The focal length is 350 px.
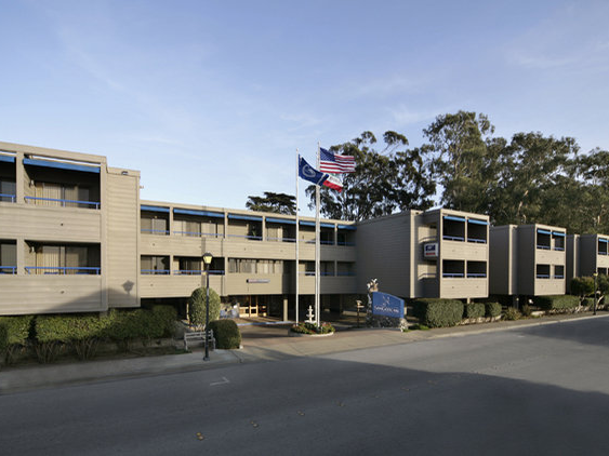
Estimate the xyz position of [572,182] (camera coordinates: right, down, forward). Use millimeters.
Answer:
(34417, -5896, 46944)

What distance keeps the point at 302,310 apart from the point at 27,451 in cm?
2573

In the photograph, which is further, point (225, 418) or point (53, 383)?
point (53, 383)

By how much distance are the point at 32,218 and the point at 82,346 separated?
19.5 feet

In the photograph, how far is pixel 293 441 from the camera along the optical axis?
24.7 feet

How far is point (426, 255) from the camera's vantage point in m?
27.2

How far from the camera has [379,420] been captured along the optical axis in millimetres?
8628

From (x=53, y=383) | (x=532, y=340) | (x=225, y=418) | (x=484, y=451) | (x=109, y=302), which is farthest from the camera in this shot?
(x=532, y=340)

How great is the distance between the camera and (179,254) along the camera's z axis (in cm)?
2532

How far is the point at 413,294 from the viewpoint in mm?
26712

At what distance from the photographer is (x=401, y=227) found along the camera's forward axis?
91.6 ft

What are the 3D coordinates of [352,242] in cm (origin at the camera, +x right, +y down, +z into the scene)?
(441, 139, 3319)

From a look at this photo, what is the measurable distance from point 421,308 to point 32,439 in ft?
73.1

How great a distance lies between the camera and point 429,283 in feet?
89.5

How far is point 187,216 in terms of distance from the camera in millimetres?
26942

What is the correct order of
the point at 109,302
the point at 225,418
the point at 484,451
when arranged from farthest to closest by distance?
1. the point at 109,302
2. the point at 225,418
3. the point at 484,451

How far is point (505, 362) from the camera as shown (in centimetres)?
1485

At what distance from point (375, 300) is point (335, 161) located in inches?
394

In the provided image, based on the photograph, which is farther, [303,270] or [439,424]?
[303,270]

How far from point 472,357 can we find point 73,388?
15572mm

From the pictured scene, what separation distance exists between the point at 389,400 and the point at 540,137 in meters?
49.9

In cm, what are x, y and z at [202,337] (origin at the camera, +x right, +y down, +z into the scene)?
(-505, 543, 1711)

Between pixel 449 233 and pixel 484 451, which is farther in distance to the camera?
pixel 449 233
